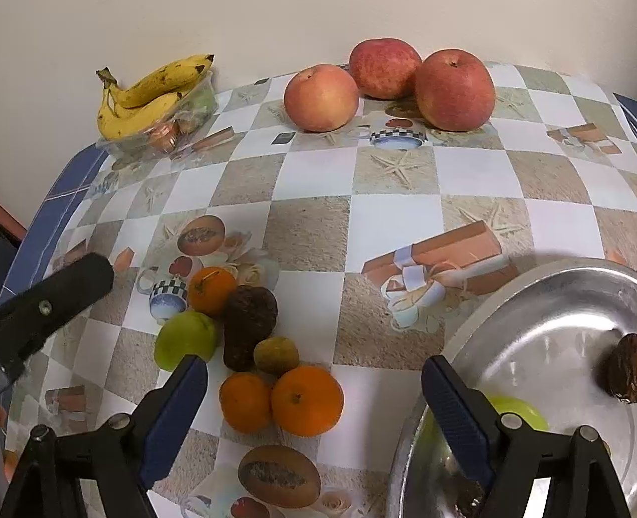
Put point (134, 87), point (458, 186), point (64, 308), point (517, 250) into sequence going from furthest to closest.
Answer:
point (134, 87) > point (458, 186) > point (517, 250) > point (64, 308)

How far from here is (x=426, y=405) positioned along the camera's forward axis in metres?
0.122

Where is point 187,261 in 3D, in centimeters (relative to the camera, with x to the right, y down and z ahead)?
(-11.3, 0.1, 24.6)

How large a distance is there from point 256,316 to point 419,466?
0.124m

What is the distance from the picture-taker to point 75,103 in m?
0.421

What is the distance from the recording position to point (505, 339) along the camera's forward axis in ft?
0.475

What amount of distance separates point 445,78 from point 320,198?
149 mm

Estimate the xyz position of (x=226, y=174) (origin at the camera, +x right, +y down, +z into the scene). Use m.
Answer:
(-0.090, -0.084, 0.285)

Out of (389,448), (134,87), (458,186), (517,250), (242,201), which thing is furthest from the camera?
(134,87)

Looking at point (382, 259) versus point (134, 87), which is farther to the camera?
point (134, 87)

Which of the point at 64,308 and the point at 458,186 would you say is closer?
the point at 64,308

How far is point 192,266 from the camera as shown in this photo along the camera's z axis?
243 millimetres

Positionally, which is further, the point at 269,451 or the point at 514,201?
the point at 514,201

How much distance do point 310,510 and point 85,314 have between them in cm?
29.0

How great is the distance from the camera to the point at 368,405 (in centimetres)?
15.8

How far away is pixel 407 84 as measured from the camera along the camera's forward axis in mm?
265

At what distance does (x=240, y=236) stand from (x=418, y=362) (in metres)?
0.164

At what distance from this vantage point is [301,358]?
18.2cm

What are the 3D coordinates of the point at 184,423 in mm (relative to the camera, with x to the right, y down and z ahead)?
(-44, 53, 82)

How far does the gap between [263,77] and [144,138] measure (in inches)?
7.47

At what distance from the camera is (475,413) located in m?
0.071

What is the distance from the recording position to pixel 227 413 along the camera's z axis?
0.482 ft

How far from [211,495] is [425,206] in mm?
245
